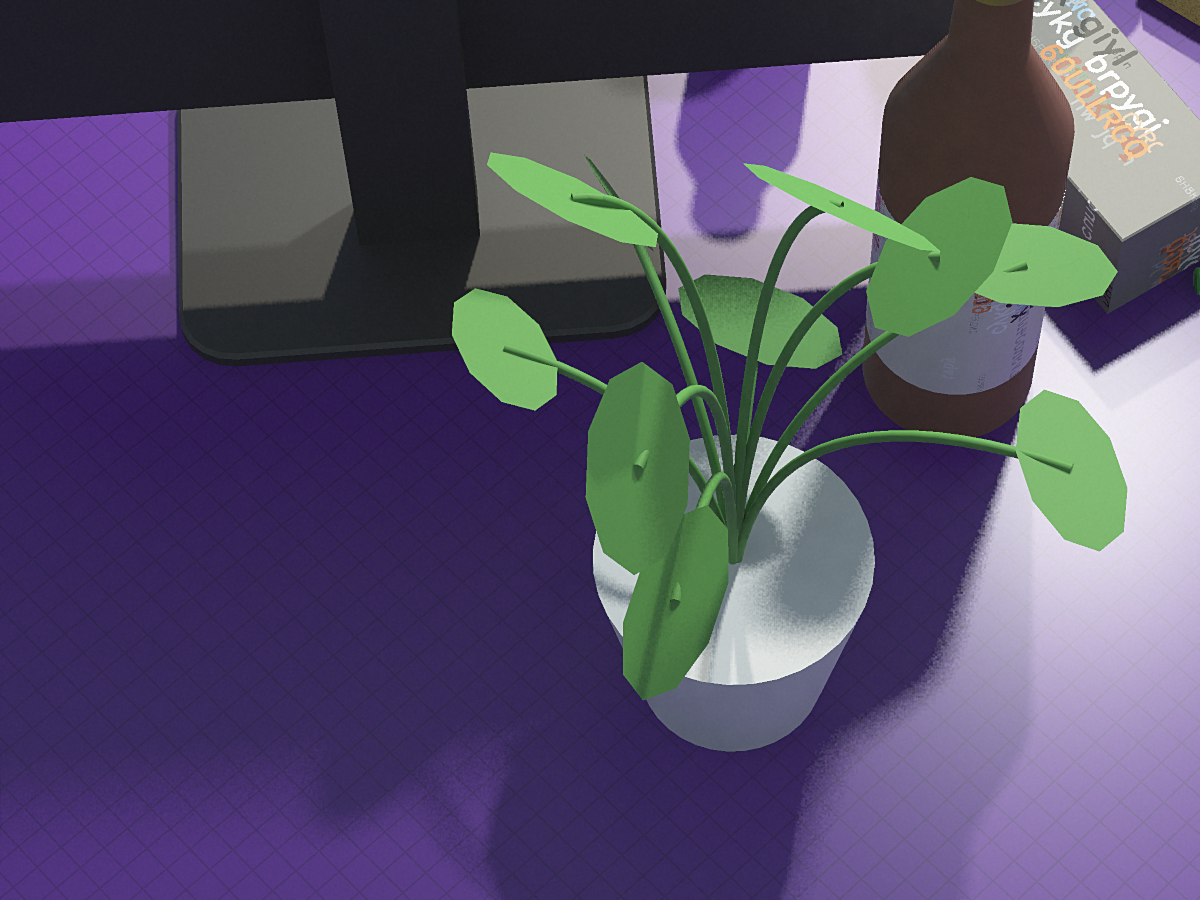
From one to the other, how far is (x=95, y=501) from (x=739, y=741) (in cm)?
30.7

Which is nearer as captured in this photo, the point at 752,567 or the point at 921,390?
the point at 752,567

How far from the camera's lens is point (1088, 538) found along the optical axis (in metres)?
1.126

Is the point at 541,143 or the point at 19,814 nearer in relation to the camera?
the point at 19,814

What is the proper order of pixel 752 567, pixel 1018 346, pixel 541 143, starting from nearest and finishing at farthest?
pixel 752 567
pixel 1018 346
pixel 541 143

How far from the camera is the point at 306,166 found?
1.512m

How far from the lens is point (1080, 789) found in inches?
53.57

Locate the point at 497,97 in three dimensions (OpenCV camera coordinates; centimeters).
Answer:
(-4.8, -16.4, 152.8)

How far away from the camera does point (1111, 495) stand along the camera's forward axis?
1137 mm

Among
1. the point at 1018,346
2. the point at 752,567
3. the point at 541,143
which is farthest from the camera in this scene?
the point at 541,143

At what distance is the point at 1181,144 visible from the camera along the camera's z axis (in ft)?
4.737

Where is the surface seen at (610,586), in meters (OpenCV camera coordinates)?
(0.004, 0.054, 1.300)

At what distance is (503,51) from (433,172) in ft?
0.216

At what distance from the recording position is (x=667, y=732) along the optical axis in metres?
1.378

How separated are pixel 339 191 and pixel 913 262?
46.2cm

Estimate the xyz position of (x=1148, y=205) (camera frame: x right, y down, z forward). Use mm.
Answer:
(239, -106, 1429)

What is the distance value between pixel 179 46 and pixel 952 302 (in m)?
0.430

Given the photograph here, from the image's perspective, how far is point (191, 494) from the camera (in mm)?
1441

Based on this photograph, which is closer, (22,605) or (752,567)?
(752,567)

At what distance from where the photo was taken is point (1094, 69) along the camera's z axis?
146.5 centimetres

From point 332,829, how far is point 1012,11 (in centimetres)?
44.0

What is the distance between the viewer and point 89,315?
58.56 inches

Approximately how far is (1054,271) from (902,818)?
0.271m
